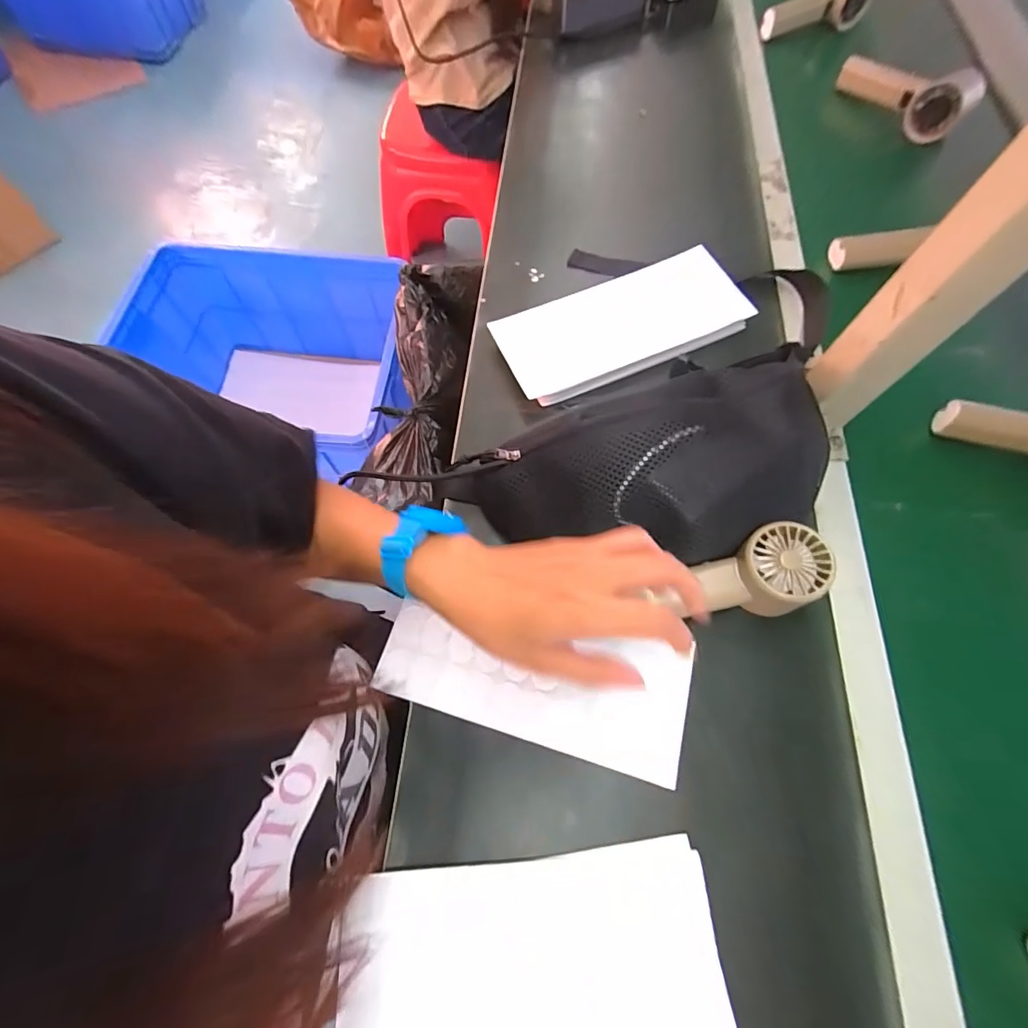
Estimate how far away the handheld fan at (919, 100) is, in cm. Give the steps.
Endpoints: (835, 83), (983, 98)
Real span ≈ 18.6 cm
Span in pixels = √((983 - 835)² + (98 - 83)²) = 149 px
Focal length ≈ 470 px
Depth = focal length · real span / span in pixels = 470 · 18.6 / 149 = 58.7 cm
